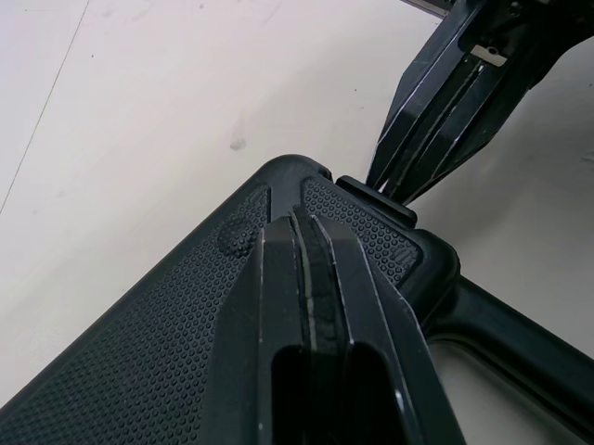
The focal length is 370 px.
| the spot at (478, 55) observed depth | 4.7 in |
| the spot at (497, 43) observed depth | 4.7 in |
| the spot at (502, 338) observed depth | 4.1 in |
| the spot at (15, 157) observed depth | 9.7 in |
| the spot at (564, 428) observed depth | 4.2 in |
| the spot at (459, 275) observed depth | 4.4 in |
